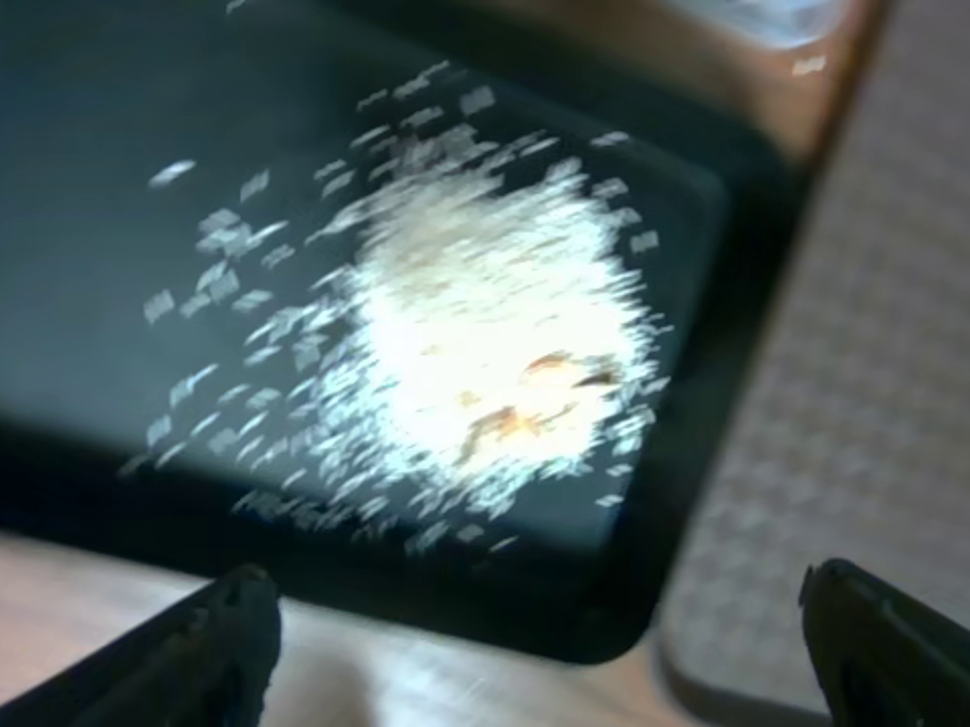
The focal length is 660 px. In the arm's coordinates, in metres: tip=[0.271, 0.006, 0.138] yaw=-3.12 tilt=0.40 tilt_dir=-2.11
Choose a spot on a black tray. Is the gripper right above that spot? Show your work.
Black tray: at (98, 89)
Spot straight below the gripper: (445, 410)
Gap right in the image ≈ -0.107 m
Gap up in the image ≈ 0.103 m
Image right, in the arm's axes = (cos(yaw), sin(yaw)) = (cos(-3.12), sin(-3.12)) = (-1.000, -0.022)
Image up, in the arm's axes = (-sin(yaw), cos(yaw)) = (0.022, -1.000)
Move = gap right × image right + gap up × image up = -0.107 × (-1.000, -0.022) + 0.103 × (0.022, -1.000) = (0.109, -0.101) m
Target = tip + move = (0.271, 0.006) + (0.109, -0.101) = (0.380, -0.095) m
Distance to move = √(0.109² + (-0.101)²) = 0.149 m
Lined up (within 0.02 m)? 0.149 ≥ 0.02, so no
